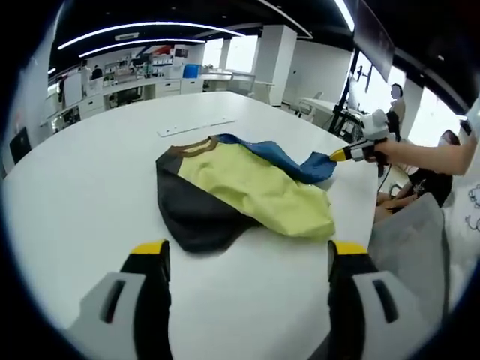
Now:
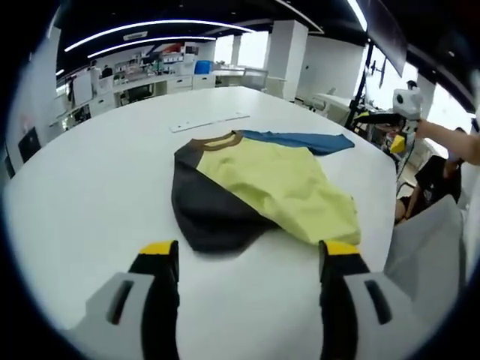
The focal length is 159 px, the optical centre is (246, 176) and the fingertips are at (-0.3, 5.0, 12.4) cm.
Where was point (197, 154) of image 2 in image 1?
[177, 161]
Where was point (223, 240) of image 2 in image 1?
[209, 239]
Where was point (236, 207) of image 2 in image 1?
[219, 208]
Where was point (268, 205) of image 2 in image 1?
[248, 204]
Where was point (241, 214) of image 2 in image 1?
[223, 214]
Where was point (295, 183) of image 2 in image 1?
[271, 183]
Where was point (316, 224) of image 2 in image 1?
[293, 218]
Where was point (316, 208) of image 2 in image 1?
[292, 204]
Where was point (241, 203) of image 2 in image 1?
[223, 204]
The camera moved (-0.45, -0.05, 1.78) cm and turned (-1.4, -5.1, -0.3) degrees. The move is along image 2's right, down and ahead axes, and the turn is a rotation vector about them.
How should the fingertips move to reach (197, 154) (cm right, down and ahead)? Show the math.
Match in image 1: (177, 161)
Lens distortion: small
With the camera's turn undone = (177, 161) rotated by (1.4, 5.1, 0.3) degrees = (193, 157)
Parallax in x = 193 − 197 = -4 px, too small to triangulate
Estimated depth ≈ 32.5 cm
Right of the camera ≈ -10.5 cm
Down from the camera ≈ -4.7 cm
From the fingertips = (right, down, depth) − fingertips = (-10.5, -4.7, 32.5) − (-0.3, 5.0, 12.4) = (-10.2, -9.7, 20.1) cm
Would closing now pinch that exact spot? no
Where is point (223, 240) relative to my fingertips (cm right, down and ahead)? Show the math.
Match in image 1: (209, 239)
Lens distortion: small
With the camera's turn undone = (209, 239) rotated by (1.4, 5.1, 0.3) degrees = (224, 233)
Parallax in y = 233 − 240 = -7 px, too small to triangulate
Estimated depth ≈ 18.2 cm
Right of the camera ≈ -2.8 cm
Down from the camera ≈ 7.8 cm
From the fingertips = (right, down, depth) − fingertips = (-2.8, 7.8, 18.2) − (-0.3, 5.0, 12.4) = (-2.5, 2.8, 5.8) cm
Would closing now pinch that exact spot? no
